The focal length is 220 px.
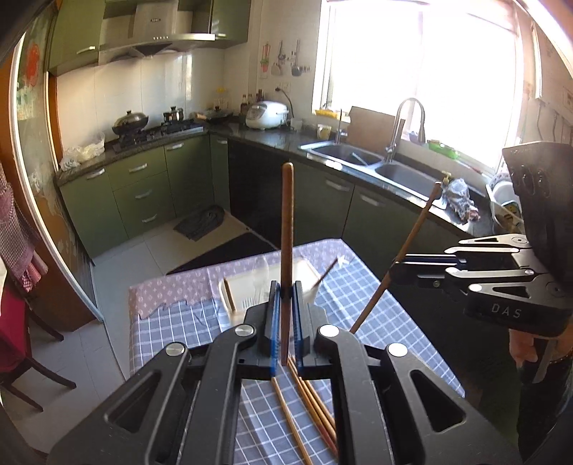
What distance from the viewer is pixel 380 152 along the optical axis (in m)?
1.22

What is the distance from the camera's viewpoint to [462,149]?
3.082ft

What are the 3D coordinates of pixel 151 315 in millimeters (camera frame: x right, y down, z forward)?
(-297, 181, 402)

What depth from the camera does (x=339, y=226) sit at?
1085 mm

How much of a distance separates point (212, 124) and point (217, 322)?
1.78 m

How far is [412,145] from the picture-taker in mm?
1111

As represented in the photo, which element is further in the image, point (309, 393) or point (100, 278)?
point (100, 278)

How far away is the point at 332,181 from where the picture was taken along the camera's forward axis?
3.275 ft

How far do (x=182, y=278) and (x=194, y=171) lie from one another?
4.728 feet

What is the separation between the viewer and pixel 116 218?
133.5 cm

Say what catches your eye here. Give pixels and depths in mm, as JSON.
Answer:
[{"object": "upright chopstick", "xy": [286, 229], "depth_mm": 113}]

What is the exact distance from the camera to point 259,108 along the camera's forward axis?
145.4 centimetres

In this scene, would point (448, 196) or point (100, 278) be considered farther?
point (100, 278)

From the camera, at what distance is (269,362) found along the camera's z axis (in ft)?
0.23

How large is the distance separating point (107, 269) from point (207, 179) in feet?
3.86

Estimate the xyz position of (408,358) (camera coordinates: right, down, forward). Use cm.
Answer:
(4.4, 4.4, 6.0)

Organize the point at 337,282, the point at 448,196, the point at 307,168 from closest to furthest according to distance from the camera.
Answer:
the point at 337,282 → the point at 448,196 → the point at 307,168

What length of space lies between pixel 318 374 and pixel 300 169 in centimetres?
111.2
